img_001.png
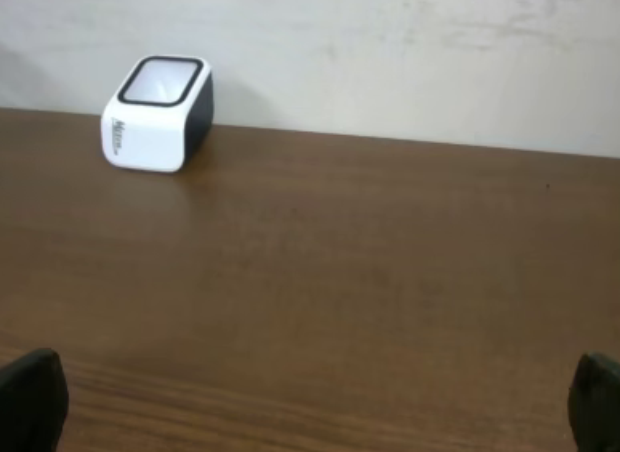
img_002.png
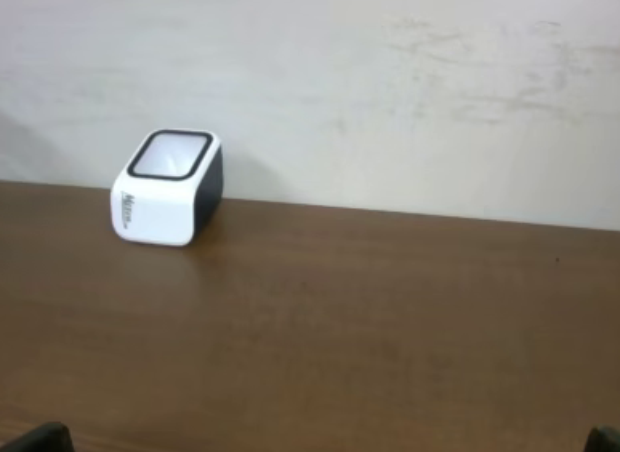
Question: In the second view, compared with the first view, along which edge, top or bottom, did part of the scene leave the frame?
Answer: Bottom.

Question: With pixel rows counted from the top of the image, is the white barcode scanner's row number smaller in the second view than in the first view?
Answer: No.

